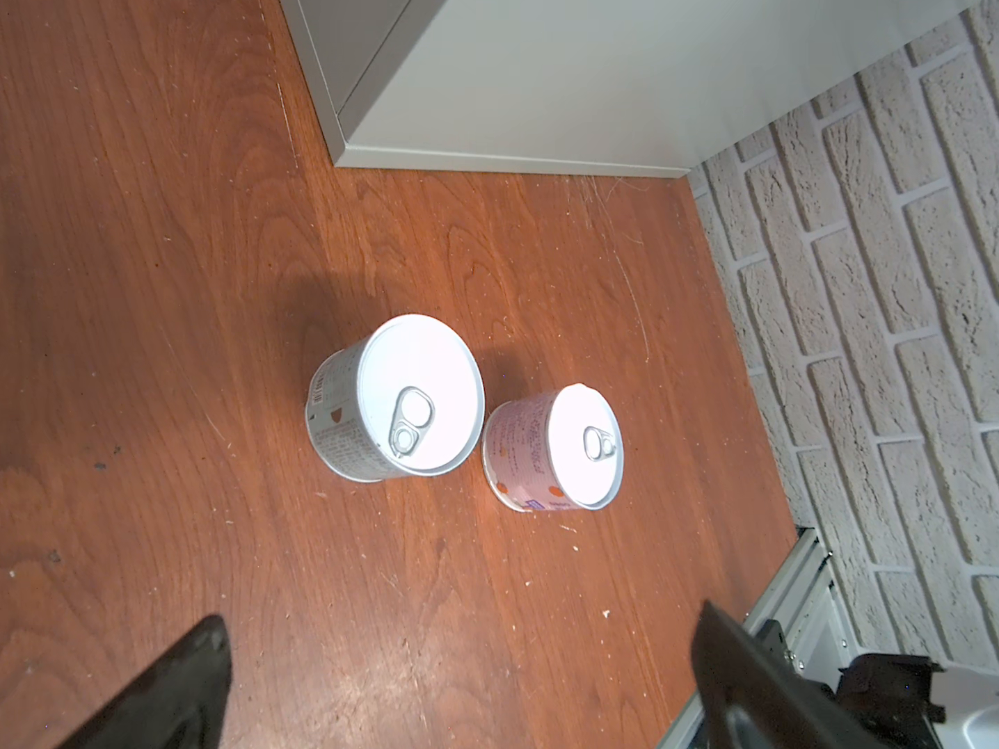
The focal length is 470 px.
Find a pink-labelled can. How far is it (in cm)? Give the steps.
Pixel: (552, 450)
Opposite edges: (551, 392), (553, 509)
Size in the image = √((553 − 551)² + (509 − 392)²) = 117 px
Real size ≈ 6.9 cm
Distance from the camera = focal length × real size / size in the image = 470 × 6.9 / 117 = 27.7 cm
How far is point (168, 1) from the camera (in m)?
0.258
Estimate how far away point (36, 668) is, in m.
0.172
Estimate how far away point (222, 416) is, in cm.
23.0
